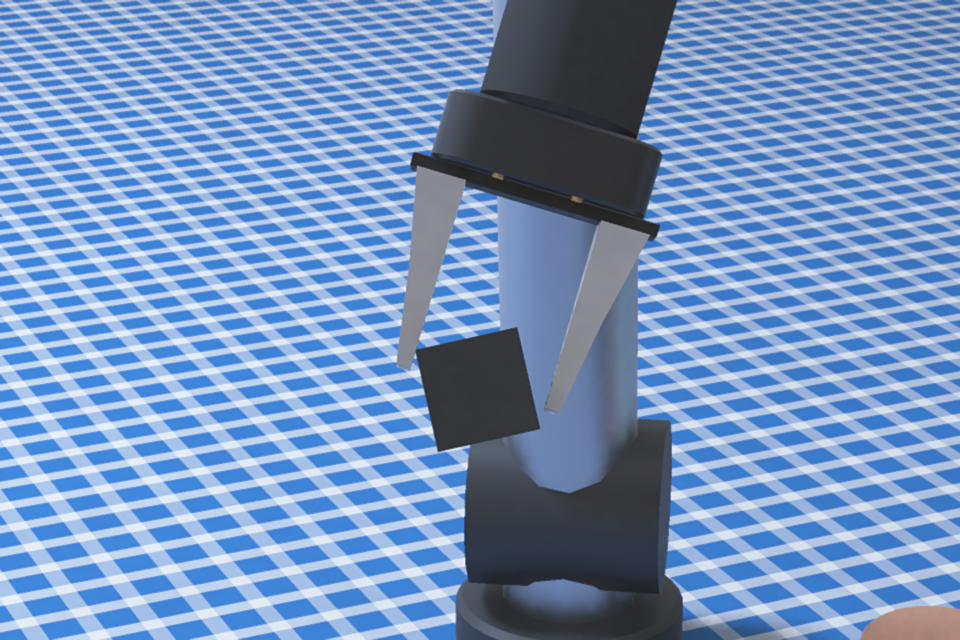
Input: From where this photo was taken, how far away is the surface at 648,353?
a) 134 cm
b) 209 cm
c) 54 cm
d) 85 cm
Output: b) 209 cm
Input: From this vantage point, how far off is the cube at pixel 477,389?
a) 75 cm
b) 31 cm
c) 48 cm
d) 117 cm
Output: d) 117 cm
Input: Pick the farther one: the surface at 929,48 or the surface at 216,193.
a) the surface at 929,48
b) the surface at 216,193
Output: a) the surface at 929,48
